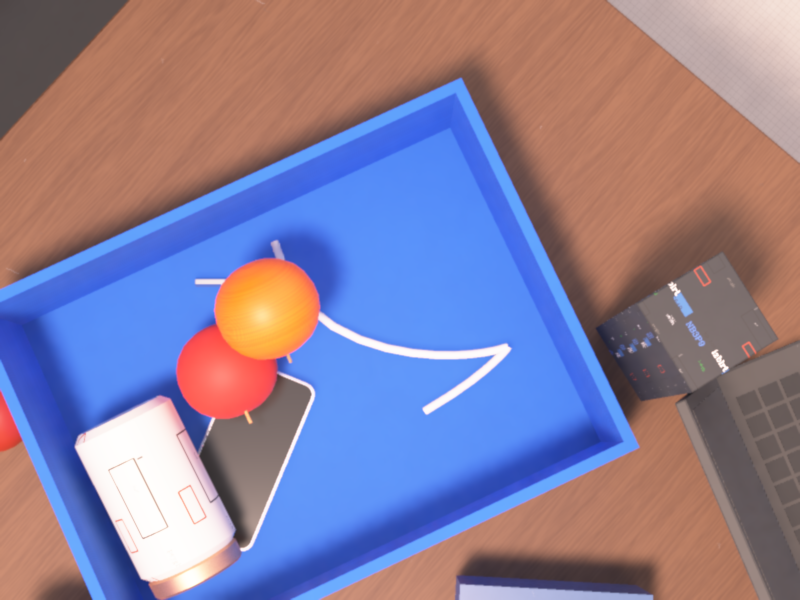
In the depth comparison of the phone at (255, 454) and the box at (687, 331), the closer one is the box.
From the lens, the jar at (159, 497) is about 1045 millimetres away.
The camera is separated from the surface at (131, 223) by 1160 millimetres.
